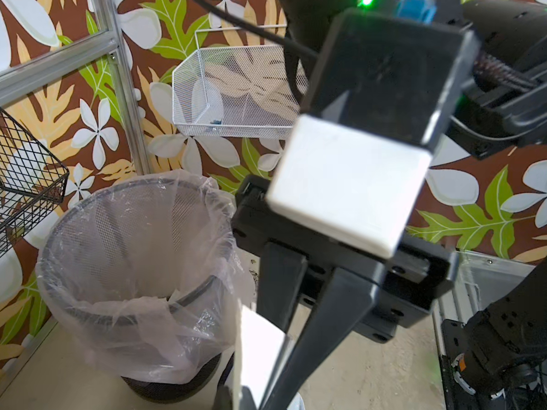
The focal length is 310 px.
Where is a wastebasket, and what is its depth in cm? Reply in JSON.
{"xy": [137, 267], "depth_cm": 53.5}
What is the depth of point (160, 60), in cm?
67.1
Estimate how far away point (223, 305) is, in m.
0.346
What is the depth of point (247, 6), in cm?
54.9
